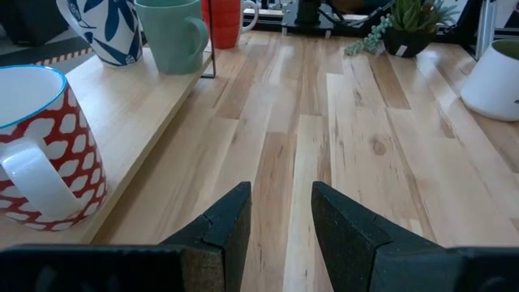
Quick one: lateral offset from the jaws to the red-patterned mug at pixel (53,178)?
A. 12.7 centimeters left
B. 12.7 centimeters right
A
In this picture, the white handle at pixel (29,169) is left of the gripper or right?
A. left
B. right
A
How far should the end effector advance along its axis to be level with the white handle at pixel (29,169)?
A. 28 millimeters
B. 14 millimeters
A
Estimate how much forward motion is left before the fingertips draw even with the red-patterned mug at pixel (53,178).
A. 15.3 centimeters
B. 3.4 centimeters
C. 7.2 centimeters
B
